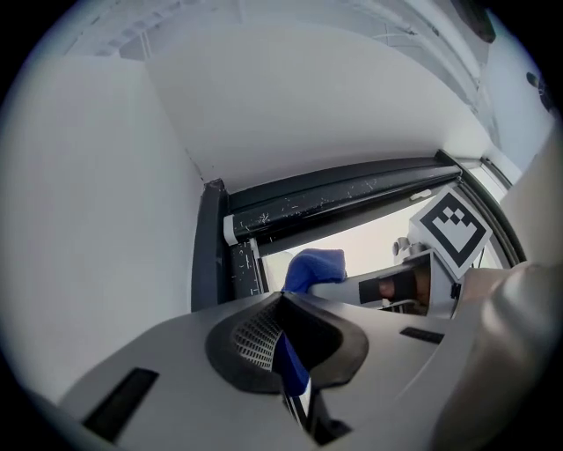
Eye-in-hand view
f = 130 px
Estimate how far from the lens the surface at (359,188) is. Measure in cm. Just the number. 21.2
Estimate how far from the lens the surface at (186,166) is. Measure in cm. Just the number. 19.4
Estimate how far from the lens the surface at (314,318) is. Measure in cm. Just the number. 6.8
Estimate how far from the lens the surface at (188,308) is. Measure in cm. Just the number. 12.0
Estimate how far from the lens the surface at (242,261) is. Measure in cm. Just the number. 18.0
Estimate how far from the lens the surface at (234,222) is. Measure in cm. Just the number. 19.5
